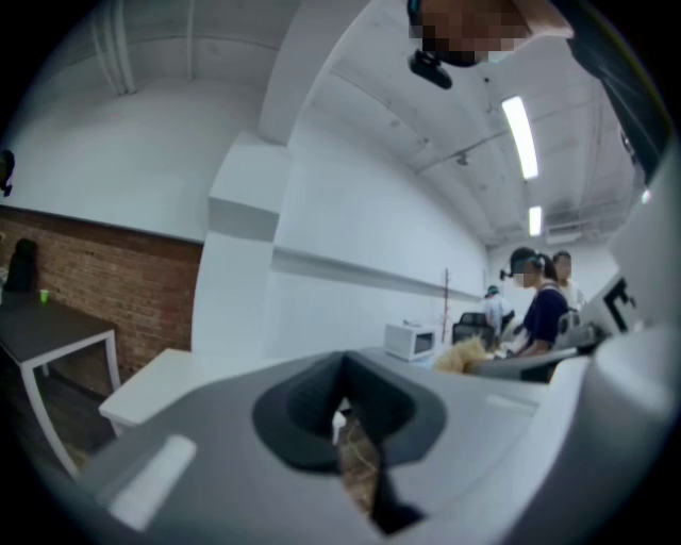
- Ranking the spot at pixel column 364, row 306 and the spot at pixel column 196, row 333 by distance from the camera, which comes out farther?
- The spot at pixel column 364, row 306 is more distant.
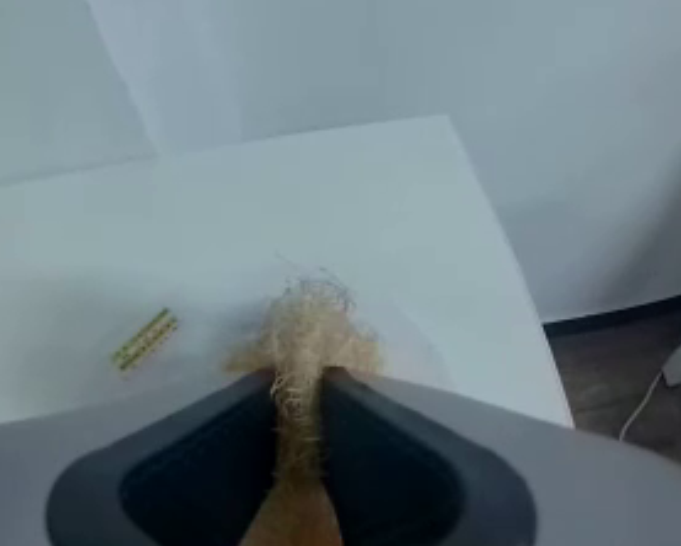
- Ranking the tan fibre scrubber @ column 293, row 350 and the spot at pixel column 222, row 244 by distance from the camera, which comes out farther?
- The spot at pixel column 222, row 244 is more distant.
